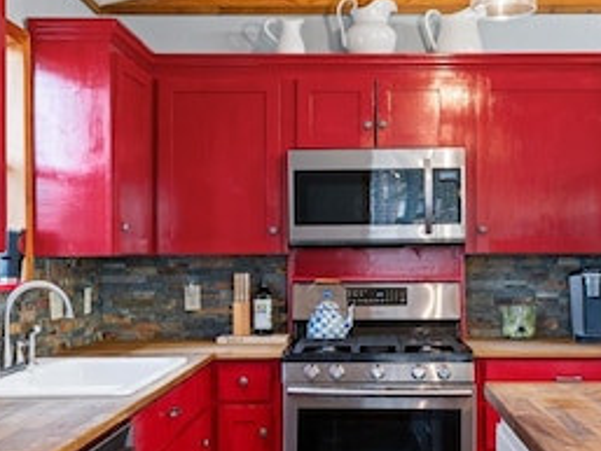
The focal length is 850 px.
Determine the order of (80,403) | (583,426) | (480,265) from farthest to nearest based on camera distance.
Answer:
1. (480,265)
2. (80,403)
3. (583,426)

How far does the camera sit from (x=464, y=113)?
3.70 metres

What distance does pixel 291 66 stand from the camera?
375 cm

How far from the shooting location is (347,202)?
3640 millimetres

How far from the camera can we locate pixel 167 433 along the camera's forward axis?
261 cm

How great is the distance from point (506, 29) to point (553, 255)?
109 cm

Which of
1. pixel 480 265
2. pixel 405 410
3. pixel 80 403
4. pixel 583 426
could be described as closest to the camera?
pixel 583 426

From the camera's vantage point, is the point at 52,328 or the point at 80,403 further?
the point at 52,328

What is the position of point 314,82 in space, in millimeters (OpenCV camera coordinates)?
(69, -620, 3744)

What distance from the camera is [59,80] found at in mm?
3331

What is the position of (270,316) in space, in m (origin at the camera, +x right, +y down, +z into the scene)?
(-0.13, 0.42, 3.90)

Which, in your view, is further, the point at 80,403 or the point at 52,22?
the point at 52,22

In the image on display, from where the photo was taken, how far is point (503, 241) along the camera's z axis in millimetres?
3668

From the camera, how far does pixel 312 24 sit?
13.4ft

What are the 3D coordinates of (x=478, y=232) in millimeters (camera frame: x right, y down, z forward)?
(784, 33, 3674)

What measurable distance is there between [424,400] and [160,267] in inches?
57.4

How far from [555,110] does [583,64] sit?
0.23 m

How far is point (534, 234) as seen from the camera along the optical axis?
366 centimetres

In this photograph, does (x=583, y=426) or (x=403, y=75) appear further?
(x=403, y=75)

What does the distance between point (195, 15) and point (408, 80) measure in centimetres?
110

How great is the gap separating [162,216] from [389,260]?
1035 mm

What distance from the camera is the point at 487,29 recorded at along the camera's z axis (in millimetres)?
3978

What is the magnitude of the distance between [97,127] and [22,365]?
95cm
